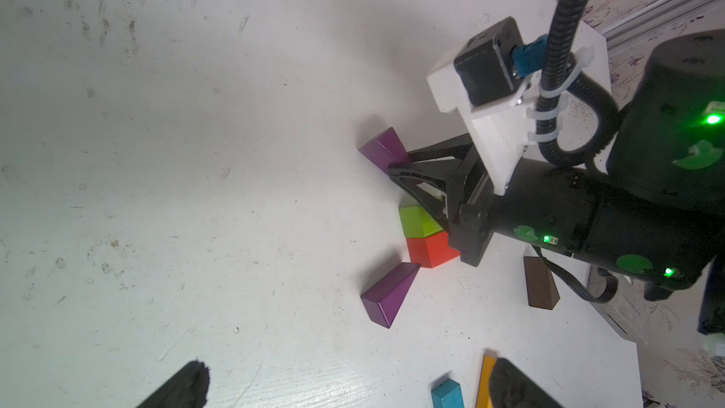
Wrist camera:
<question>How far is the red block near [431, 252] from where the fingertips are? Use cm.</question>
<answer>The red block near [431, 252] is 20.0 centimetres away.</answer>
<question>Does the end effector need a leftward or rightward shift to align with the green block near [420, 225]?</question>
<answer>That's right.</answer>
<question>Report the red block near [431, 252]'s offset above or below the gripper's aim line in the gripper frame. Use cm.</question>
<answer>The gripper should go 7.0 centimetres down.</answer>
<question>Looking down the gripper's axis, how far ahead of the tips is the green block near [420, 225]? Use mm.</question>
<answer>The green block near [420, 225] is 180 millimetres ahead.</answer>
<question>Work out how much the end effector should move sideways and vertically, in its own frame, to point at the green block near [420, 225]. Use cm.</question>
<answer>It's 6.9 centimetres right and 4.8 centimetres down.</answer>
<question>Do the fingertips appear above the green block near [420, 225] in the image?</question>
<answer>No.</answer>
